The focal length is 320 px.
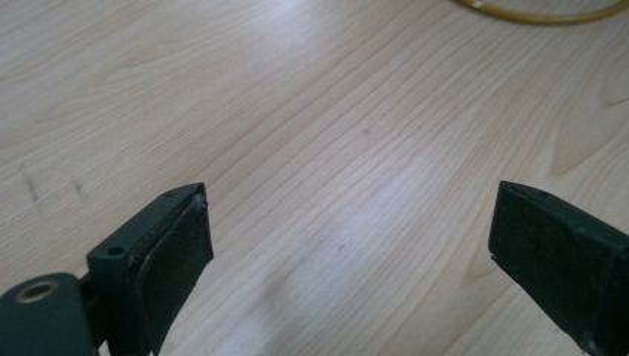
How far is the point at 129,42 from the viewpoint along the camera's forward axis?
0.221 metres

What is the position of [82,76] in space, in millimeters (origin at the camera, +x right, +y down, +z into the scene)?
(-152, -66, 209)

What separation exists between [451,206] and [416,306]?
49mm

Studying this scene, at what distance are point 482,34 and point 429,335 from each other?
180 mm

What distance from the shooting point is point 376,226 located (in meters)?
0.150

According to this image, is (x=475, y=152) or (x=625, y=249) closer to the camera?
(x=625, y=249)

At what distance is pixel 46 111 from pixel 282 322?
19.4 cm

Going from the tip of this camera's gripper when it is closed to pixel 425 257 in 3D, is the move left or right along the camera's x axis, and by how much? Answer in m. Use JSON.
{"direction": "right", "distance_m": 0.039}

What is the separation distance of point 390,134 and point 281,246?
0.082 meters

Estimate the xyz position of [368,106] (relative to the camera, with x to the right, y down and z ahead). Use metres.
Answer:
(0.031, -0.040, 0.181)

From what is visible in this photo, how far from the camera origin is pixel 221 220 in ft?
0.514

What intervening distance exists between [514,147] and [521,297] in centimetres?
7.4

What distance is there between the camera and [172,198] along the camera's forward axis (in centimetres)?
8.3

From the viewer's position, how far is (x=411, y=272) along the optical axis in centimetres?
14.0

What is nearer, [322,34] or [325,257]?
[325,257]

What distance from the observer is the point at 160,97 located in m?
0.196

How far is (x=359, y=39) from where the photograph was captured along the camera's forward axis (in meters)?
0.206

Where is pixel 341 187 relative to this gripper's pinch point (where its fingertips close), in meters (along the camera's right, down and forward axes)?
(0.004, -0.002, 0.047)

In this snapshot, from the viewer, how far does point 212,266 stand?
146 millimetres

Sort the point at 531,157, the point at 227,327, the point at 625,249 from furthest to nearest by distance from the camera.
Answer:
the point at 531,157 > the point at 227,327 > the point at 625,249

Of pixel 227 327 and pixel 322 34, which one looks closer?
pixel 227 327

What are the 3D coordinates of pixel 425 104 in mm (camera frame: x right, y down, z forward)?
(63, -41, 179)

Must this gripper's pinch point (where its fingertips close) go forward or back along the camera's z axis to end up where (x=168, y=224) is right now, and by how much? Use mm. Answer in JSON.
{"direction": "back", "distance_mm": 39}

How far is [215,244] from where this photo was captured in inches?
5.95

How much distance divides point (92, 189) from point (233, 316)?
0.105 metres

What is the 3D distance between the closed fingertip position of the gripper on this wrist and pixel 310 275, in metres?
0.048

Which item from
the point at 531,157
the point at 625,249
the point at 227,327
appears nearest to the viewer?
the point at 625,249
